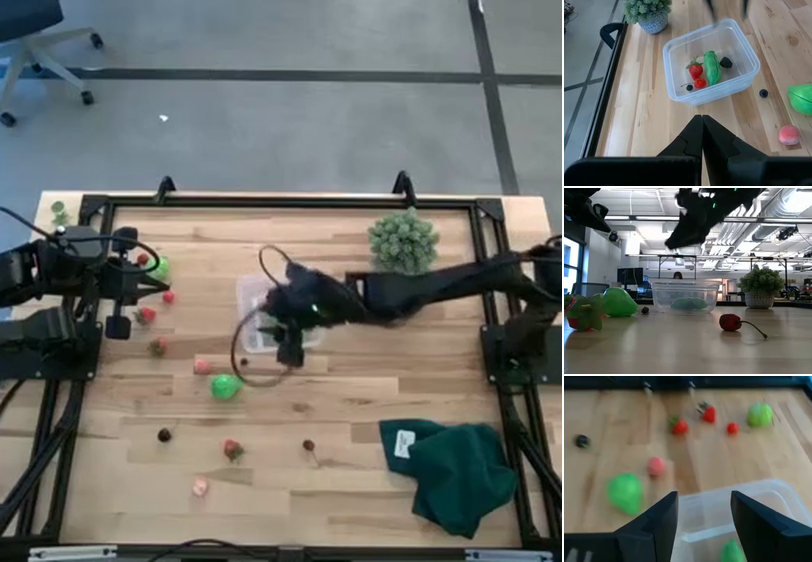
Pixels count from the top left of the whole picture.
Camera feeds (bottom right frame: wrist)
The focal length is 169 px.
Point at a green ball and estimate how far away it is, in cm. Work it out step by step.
Position in the image: (624, 492)
Endpoints: (624, 473), (624, 512)
Apparent size = 512 - 473 = 39 px
Actual size ≈ 5.7 cm
Distance = focal length * actual size / apparent size = 169 * 5.7 / 39 = 24.7 cm
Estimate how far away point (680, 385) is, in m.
0.41
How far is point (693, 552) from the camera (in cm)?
22.8
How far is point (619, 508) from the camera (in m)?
0.26
